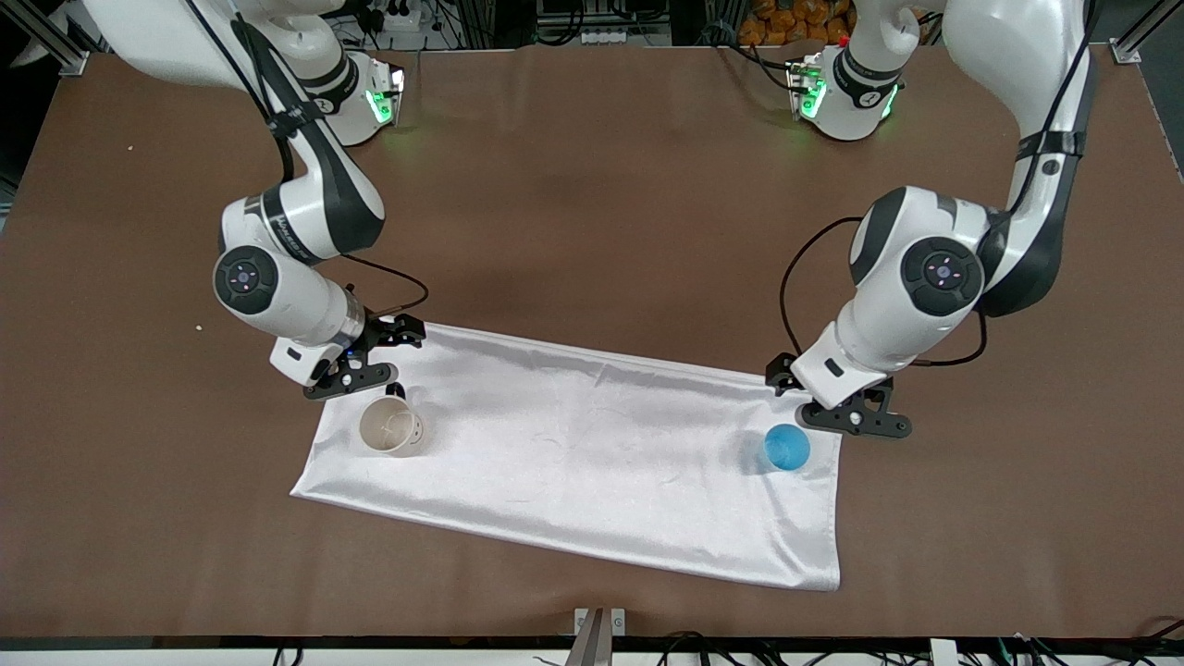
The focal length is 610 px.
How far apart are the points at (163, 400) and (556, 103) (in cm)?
94.4
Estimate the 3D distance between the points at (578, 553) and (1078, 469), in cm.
84.7
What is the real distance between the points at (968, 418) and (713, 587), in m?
0.53
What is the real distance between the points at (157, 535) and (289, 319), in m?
0.65
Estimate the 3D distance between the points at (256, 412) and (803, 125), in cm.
120.2
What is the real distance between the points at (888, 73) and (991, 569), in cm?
86.0
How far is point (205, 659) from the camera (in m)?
0.96
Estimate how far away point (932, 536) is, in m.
0.99
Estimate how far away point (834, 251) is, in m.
1.17
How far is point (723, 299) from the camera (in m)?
1.14
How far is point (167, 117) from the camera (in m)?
1.30
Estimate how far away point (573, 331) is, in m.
1.12
